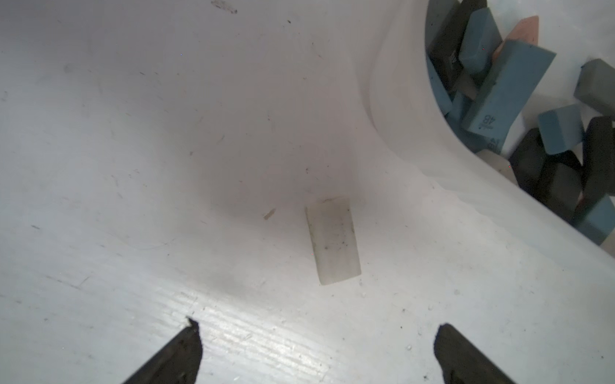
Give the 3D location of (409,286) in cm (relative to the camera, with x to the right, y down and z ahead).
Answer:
(6.6, 5.8, 15.8)

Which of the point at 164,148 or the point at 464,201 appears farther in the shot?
the point at 464,201

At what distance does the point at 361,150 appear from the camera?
0.149 m

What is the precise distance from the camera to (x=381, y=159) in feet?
0.499

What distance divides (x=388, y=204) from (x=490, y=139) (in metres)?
0.074

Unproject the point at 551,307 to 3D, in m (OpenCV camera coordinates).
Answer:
(0.184, 0.081, 0.180)

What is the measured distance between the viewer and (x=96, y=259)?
5.04 inches

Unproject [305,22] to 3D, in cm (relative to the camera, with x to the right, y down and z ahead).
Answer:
(-0.1, -8.9, 14.1)

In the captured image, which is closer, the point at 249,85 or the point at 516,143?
the point at 249,85

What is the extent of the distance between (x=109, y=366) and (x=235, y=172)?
0.115 metres

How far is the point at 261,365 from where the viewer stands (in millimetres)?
144

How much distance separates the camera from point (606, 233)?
15.9 centimetres

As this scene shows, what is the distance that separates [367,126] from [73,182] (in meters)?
0.156

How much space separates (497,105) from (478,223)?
0.073 m

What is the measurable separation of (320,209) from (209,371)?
0.347 ft

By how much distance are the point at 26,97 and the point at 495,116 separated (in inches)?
9.34

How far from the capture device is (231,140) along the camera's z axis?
0.136 m

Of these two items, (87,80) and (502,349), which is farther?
(502,349)

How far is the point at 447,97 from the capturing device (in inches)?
5.48

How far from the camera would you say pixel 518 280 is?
0.568 ft

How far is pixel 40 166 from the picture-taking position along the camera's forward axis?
0.122 meters
